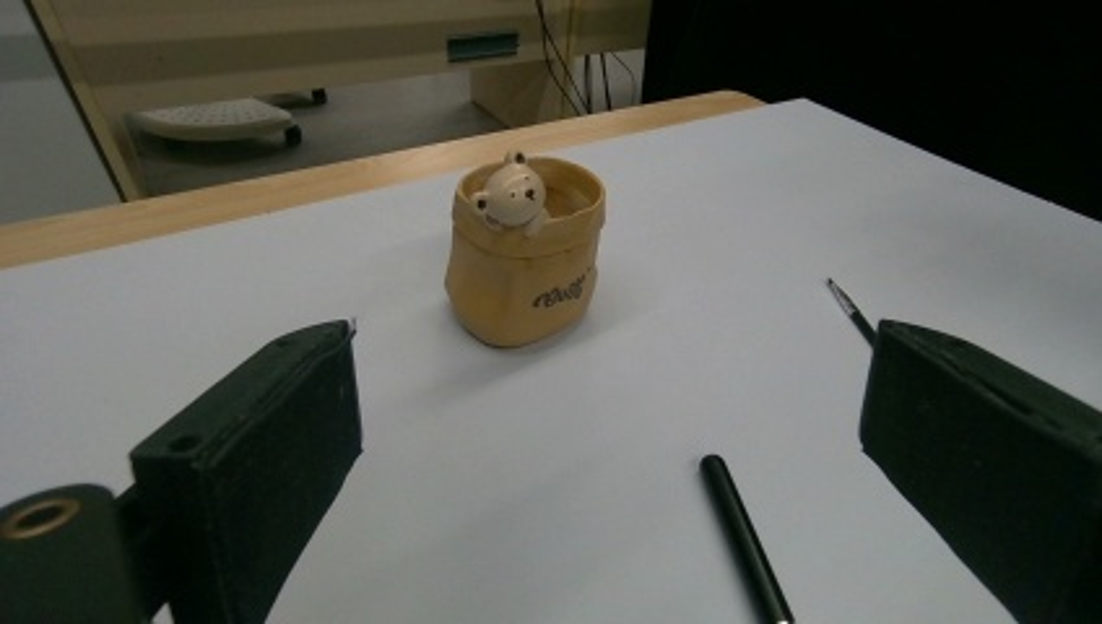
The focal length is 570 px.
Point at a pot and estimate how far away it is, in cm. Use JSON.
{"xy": [526, 253], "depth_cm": 27.0}
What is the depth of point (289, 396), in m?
0.073
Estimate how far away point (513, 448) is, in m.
0.259
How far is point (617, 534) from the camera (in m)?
0.231
